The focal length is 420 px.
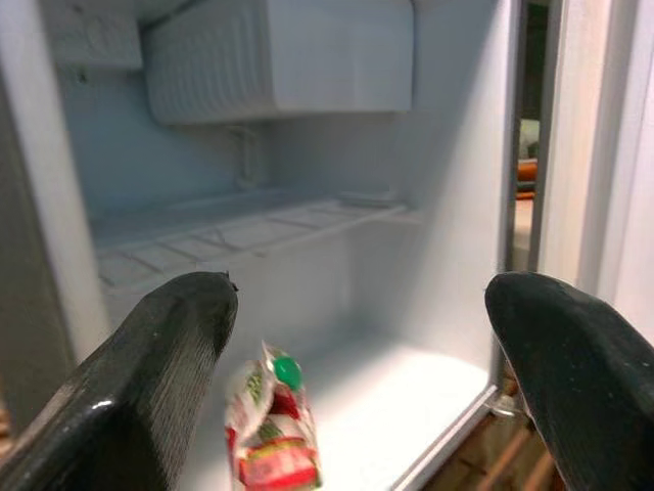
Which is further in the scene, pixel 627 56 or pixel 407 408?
pixel 407 408

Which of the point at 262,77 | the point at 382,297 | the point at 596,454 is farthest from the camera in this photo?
the point at 382,297

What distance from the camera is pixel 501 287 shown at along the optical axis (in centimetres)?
9.6

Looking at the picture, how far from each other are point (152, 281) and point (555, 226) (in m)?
0.33

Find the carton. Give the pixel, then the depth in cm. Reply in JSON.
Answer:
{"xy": [272, 430], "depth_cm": 30.9}

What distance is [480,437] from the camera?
0.42 meters

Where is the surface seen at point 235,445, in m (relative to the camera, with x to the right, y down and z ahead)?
(-0.068, 0.144, 0.298)

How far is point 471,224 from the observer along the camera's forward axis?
420 mm

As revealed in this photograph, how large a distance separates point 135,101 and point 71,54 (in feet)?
0.28

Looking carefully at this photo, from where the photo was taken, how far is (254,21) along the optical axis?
12.08 inches

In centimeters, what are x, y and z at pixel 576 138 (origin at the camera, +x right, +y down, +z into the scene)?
(19.8, -8.5, 33.3)

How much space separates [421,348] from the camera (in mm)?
490

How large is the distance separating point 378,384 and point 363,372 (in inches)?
1.02

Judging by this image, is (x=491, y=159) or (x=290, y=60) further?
(x=491, y=159)

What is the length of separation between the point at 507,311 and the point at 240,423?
262mm

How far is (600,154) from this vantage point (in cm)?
32.5

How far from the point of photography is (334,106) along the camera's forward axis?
35.8 cm

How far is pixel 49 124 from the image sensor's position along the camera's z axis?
0.438 feet
